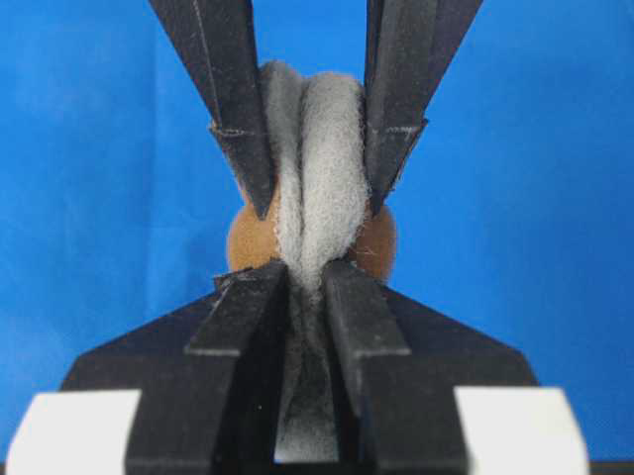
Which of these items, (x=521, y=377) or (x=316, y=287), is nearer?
(x=521, y=377)

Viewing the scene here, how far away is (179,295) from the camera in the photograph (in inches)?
12.60

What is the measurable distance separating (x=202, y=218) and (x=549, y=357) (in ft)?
0.60

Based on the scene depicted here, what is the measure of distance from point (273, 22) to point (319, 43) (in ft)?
0.11

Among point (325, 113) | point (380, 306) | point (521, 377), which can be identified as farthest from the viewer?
point (325, 113)

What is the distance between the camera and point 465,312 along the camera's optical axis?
310mm

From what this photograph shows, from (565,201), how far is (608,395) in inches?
3.90

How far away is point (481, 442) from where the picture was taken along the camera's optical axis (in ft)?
0.21

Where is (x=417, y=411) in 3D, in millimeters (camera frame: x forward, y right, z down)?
(70, 11, 18)

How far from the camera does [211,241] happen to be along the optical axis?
0.33 meters

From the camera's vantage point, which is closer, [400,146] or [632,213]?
[400,146]

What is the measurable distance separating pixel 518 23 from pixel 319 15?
0.12 meters

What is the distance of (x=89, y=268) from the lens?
1.076 feet

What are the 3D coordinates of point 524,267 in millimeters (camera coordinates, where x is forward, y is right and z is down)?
(317, 104, 10)

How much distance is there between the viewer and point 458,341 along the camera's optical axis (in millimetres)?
86

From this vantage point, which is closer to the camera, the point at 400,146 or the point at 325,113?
the point at 400,146

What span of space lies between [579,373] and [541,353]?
0.060 feet

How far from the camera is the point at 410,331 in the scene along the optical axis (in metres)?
0.09

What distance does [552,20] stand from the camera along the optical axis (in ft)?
1.24

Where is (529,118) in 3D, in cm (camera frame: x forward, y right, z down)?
(35.2, 11.8, -7.0)

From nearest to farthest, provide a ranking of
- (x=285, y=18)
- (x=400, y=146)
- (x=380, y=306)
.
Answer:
(x=380, y=306) → (x=400, y=146) → (x=285, y=18)

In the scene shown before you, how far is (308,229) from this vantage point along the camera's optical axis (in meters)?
0.15

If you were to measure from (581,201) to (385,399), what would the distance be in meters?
0.29
